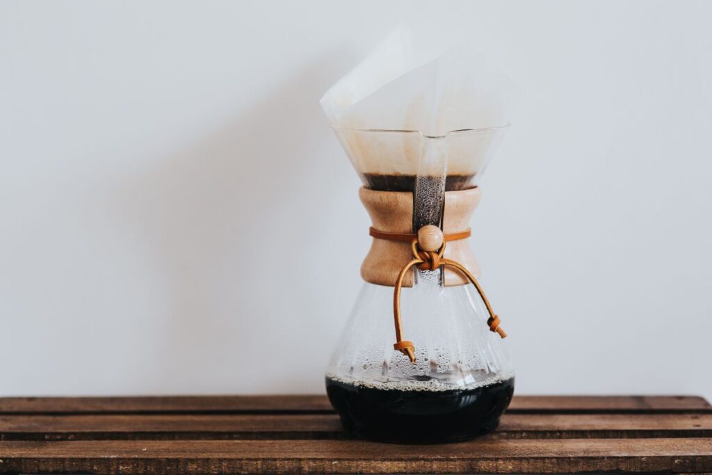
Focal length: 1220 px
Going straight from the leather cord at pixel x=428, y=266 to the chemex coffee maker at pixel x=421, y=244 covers 16 millimeters.
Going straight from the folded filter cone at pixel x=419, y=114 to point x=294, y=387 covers 283 millimeters.
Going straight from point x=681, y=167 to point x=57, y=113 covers 496 millimeters.
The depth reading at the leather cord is 820 millimeters.
